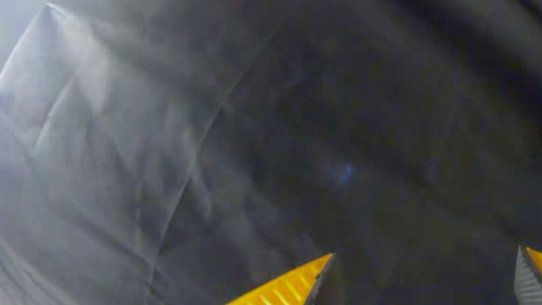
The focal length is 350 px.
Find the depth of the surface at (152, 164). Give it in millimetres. 544 millimetres
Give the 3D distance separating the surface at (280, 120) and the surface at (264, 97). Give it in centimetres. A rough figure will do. 5 centimetres
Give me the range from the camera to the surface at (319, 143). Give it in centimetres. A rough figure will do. 53 centimetres
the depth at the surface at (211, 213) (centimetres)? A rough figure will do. 52 centimetres
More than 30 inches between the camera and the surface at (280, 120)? no
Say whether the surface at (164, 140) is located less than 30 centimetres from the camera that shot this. no
